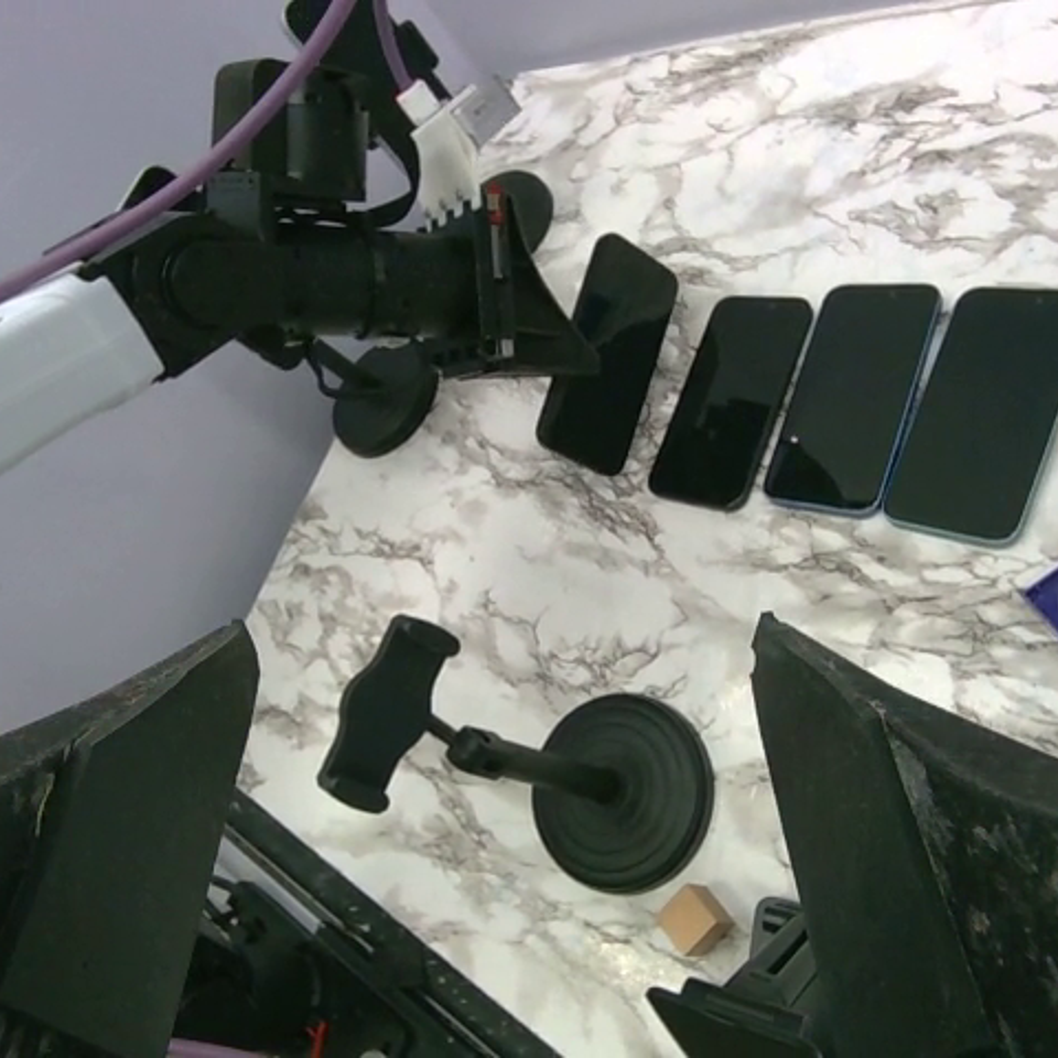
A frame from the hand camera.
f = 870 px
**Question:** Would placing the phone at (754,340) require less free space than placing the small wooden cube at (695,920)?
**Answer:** No.

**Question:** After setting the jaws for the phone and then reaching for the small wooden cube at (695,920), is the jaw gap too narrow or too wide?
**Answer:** Too wide.

